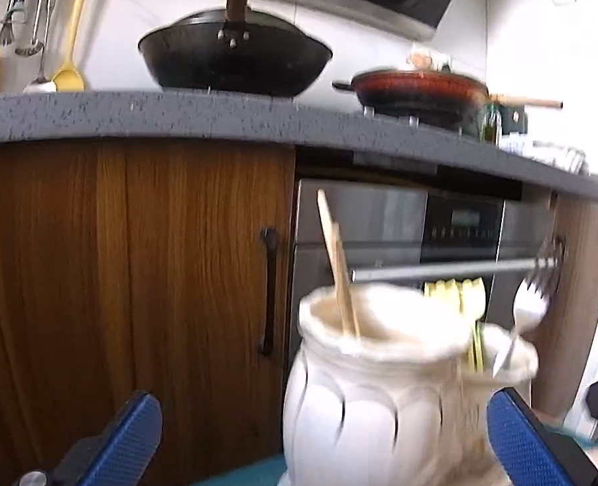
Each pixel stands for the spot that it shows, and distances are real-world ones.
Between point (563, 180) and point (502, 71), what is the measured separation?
791mm

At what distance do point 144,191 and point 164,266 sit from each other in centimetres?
8.1

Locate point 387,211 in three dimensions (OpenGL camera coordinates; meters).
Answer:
(0.115, 0.043, -0.524)

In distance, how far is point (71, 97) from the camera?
310mm

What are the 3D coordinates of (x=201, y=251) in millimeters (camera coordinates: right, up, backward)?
(-102, -8, -423)

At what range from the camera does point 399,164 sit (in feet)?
2.214

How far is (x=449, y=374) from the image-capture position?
166 mm

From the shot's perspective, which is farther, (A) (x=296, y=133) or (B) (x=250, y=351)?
(B) (x=250, y=351)

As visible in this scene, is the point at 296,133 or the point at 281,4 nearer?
the point at 296,133

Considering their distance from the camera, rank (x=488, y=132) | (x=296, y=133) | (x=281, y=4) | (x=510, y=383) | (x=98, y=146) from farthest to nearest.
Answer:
(x=488, y=132), (x=281, y=4), (x=296, y=133), (x=98, y=146), (x=510, y=383)

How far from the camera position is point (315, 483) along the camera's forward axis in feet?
0.568

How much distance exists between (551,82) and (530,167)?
74.9cm

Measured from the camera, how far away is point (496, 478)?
219 millimetres

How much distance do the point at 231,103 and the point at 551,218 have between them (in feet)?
2.236

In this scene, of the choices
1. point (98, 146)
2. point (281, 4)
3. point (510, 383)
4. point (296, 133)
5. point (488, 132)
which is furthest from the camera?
point (488, 132)

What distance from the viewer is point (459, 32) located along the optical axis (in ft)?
4.090

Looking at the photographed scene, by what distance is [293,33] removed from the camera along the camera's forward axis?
0.594m

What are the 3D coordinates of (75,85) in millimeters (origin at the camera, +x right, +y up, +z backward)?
(-498, 361, -768)

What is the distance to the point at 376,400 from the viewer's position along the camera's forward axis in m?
0.158

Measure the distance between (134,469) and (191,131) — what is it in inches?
13.03

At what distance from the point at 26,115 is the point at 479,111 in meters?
0.875

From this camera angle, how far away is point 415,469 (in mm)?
159

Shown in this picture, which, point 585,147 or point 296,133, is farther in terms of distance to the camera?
point 585,147
